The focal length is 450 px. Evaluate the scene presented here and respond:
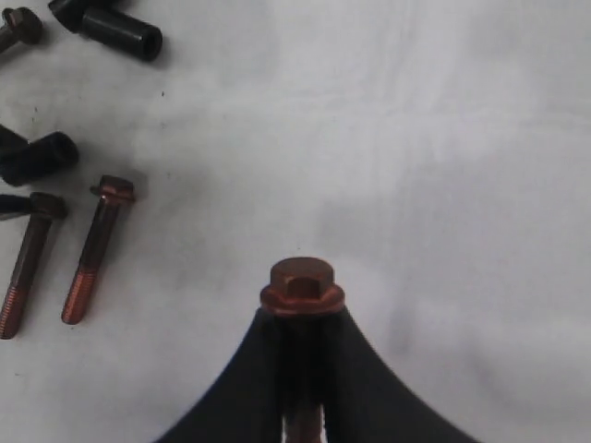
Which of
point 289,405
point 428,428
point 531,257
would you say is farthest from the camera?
point 531,257

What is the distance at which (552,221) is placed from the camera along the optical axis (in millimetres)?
181

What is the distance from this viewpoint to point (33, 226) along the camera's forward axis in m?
0.219

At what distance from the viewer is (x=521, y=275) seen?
0.182 m

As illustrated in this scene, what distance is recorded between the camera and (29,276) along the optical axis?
22.0 cm

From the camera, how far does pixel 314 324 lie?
0.100m

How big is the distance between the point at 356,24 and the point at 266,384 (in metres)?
0.162

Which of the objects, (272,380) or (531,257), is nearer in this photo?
(272,380)

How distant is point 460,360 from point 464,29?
5.31 inches

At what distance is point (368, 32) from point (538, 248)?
11.4cm

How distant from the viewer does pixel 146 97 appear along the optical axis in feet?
0.699

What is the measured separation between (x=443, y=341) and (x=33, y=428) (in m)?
0.197

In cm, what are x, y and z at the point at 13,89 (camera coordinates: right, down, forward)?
(-14.1, -5.5, 22.4)

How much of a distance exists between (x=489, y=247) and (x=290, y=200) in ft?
0.277

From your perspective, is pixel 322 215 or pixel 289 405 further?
pixel 322 215

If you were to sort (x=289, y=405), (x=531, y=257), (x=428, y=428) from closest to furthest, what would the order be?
1. (x=428, y=428)
2. (x=289, y=405)
3. (x=531, y=257)

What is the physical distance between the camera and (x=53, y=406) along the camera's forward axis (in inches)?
8.58

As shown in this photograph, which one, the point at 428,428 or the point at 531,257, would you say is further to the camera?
the point at 531,257

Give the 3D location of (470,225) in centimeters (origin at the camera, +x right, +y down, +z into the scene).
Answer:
(6.9, 1.0, 18.5)

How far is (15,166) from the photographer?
0.215 metres

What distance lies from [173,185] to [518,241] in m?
0.150

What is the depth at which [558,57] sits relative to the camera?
0.592 ft

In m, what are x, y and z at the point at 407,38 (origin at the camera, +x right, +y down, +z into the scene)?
(0.046, -0.070, 0.194)
